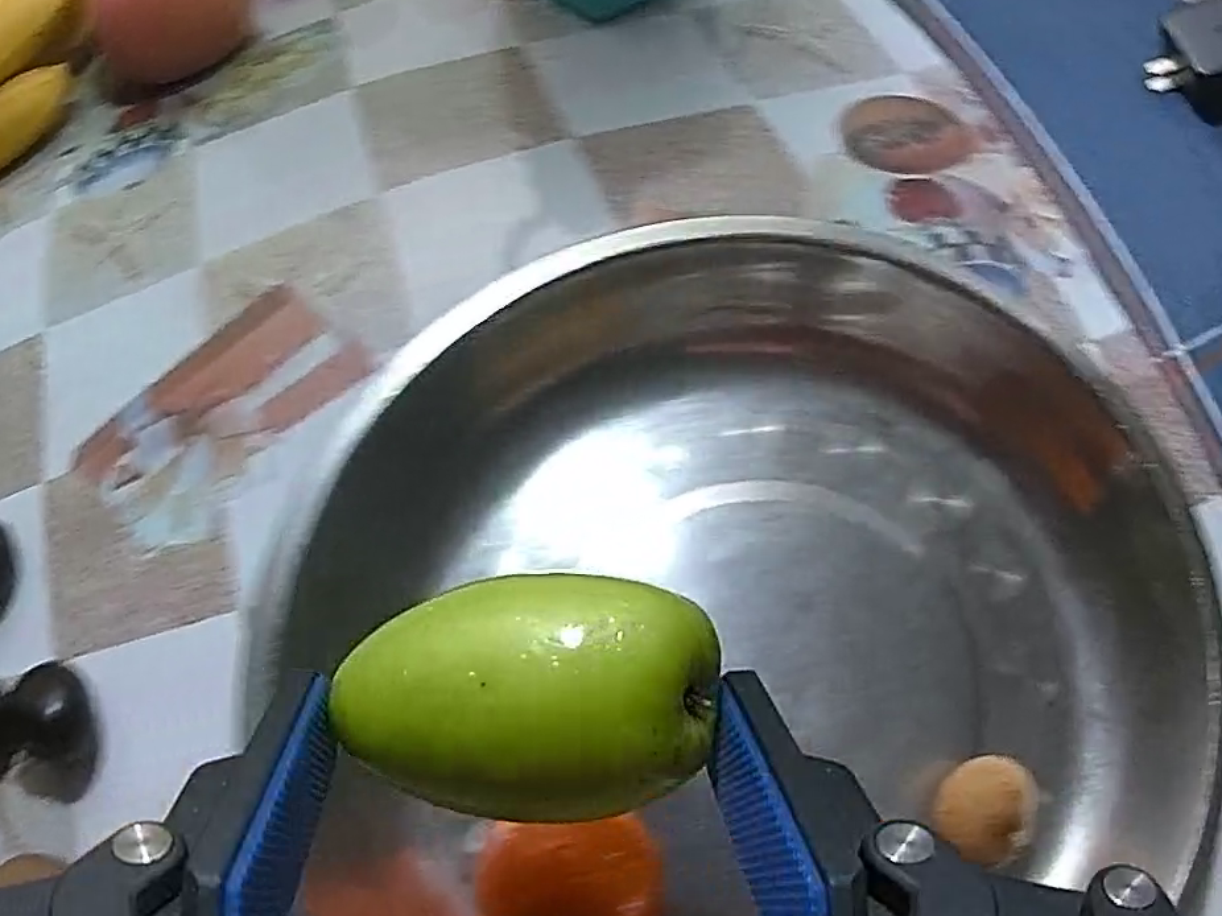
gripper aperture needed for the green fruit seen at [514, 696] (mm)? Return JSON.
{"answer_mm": 33}

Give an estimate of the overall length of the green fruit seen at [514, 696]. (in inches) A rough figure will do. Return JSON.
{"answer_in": 2}

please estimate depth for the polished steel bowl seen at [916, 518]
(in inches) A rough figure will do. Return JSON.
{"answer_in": 8}

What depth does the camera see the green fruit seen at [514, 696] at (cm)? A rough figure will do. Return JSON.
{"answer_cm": 10}

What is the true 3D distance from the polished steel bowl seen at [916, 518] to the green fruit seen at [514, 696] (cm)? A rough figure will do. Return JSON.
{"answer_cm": 14}

